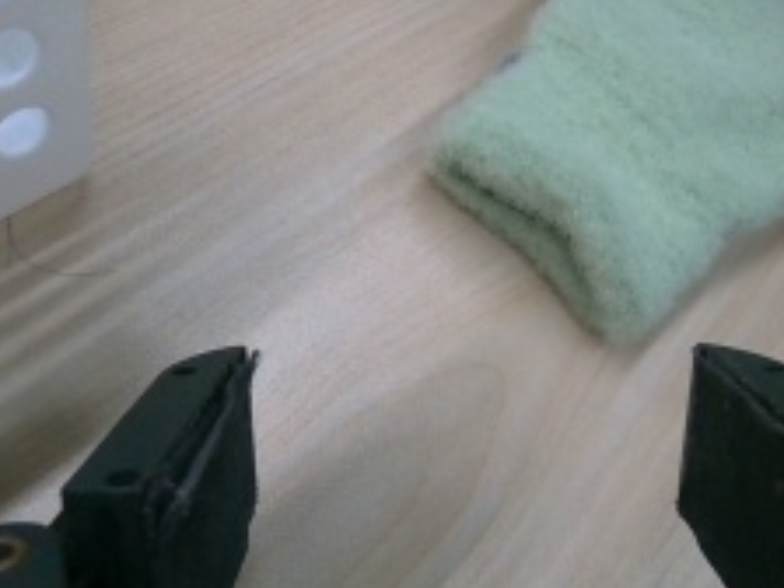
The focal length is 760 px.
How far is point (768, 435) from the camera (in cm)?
7.9
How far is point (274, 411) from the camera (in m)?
0.132
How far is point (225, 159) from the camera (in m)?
0.153
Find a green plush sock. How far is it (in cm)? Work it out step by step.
Location: (642, 141)
Edges: (537, 17), (758, 226)
Size in pixels = sqrt((758 - 537)^2 + (226 - 17)^2) = 304 px
Actual size: about 7.1 cm
Depth = focal length * actual size / size in pixels = 760 * 7.1 / 304 = 17.8 cm
